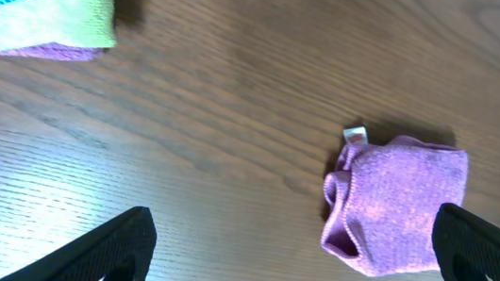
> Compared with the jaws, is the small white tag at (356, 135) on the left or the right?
right
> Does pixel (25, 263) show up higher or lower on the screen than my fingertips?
lower
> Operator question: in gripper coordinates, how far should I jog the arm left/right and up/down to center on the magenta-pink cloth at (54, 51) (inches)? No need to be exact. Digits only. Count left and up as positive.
(6, 1)
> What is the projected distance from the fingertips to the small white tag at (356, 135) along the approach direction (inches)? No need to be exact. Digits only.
7
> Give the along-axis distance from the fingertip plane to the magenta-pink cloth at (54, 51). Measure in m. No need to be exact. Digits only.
0.12
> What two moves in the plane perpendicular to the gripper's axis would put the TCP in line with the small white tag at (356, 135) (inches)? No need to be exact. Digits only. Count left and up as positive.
(-3, -3)
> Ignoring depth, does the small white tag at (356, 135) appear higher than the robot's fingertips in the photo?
yes
